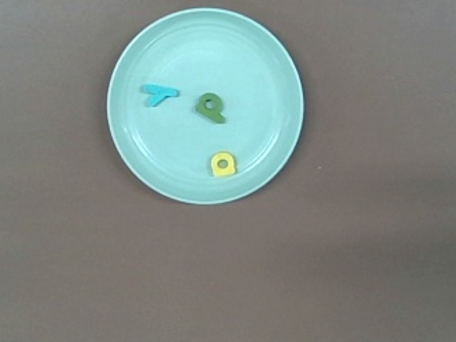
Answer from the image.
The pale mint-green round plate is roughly 19.7 centimetres across.
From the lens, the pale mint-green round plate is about 55.1 centimetres away.
